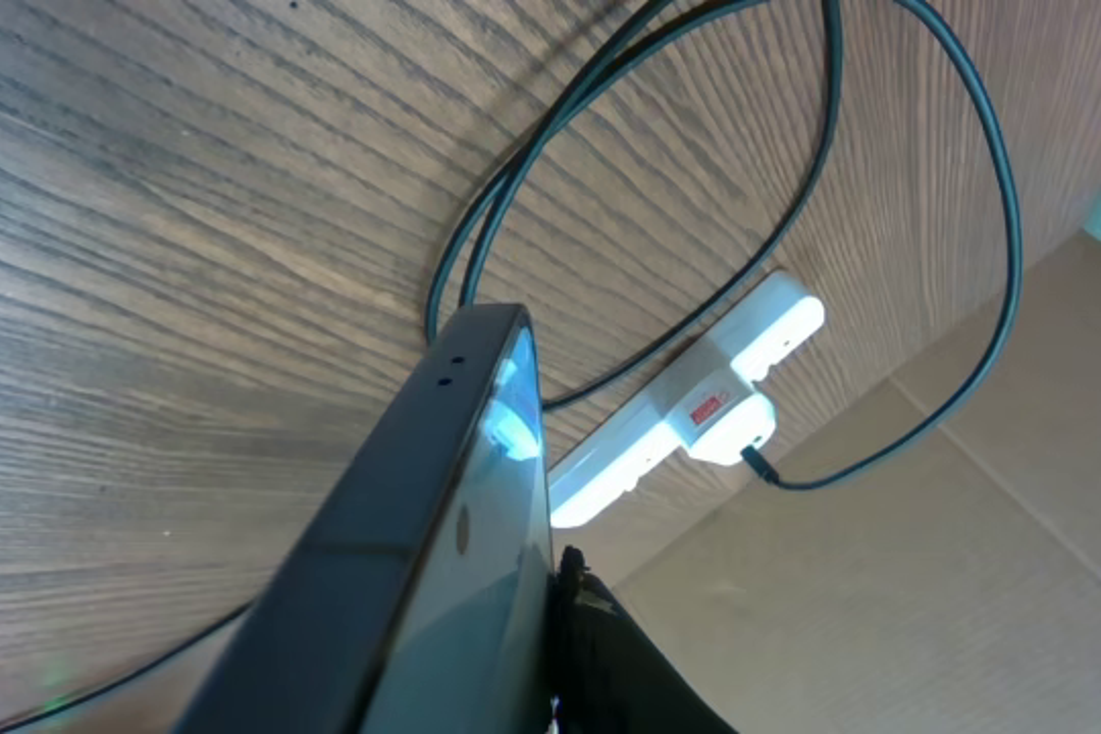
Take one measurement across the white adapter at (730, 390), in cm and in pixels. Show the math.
Physical size ≈ 19.6 cm
Endpoints: (580, 525), (822, 309)
Size in pixels = √((822 - 580)² + (525 - 309)²) = 324 px
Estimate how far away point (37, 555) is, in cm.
24.3
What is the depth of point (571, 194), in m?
0.238
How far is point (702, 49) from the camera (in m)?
0.217
